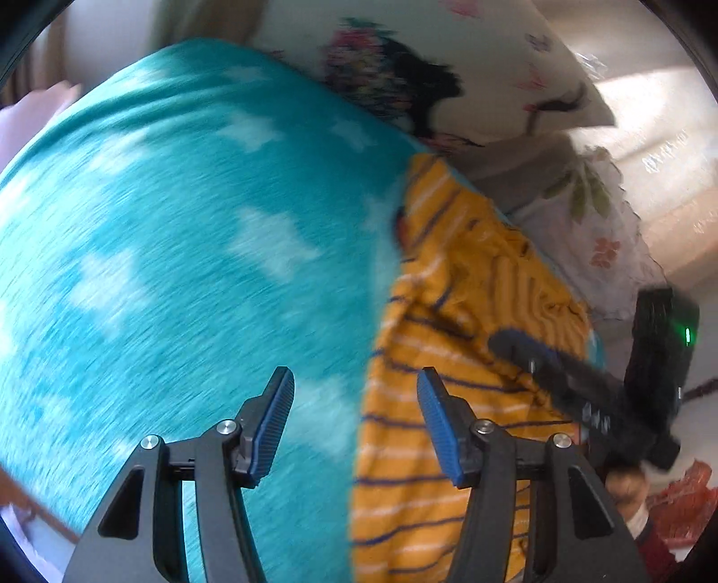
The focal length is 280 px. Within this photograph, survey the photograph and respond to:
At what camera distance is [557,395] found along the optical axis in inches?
4.66

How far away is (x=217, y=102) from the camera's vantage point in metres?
0.178

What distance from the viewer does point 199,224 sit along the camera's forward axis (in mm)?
148

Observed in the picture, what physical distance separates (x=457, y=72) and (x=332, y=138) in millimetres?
146

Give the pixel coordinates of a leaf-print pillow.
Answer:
(597, 233)

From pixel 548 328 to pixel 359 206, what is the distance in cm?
28.8

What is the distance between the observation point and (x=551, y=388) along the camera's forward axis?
0.125 m

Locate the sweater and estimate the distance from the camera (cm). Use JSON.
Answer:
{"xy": [449, 359], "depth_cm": 21.0}

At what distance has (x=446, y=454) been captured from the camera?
2.83 inches

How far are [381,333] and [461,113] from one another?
0.259m

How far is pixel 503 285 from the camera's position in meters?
0.263

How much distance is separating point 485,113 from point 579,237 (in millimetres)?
283

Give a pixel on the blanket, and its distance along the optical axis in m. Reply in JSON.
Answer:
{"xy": [180, 269], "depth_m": 0.135}

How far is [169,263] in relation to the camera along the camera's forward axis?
0.133m

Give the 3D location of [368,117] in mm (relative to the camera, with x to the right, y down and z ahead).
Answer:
(14, -225, 284)

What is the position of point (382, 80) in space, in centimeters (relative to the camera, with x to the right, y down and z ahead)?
(2.8, -23.7, 22.6)

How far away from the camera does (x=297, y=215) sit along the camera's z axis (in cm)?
18.8

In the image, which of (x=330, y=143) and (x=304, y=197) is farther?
(x=330, y=143)

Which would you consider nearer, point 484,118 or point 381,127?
point 484,118
